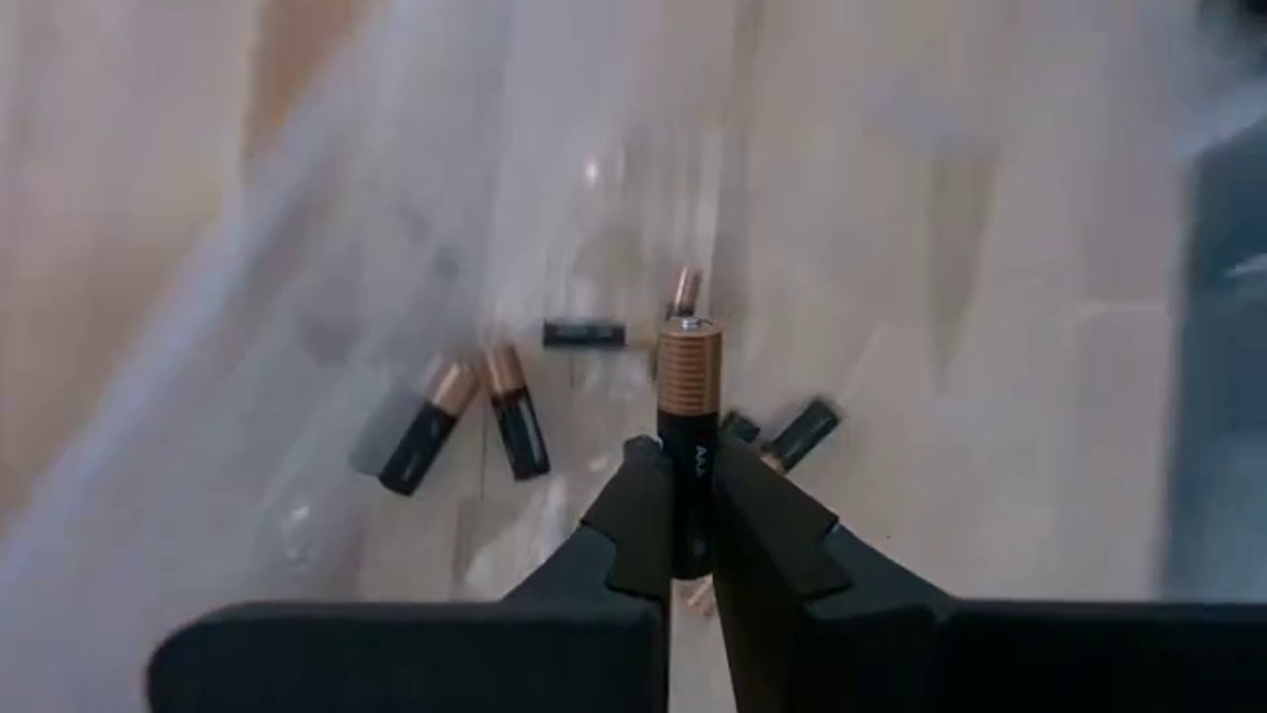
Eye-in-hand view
End to end, the Duracell battery @ (x=392, y=454) spans about 48 millimetres.
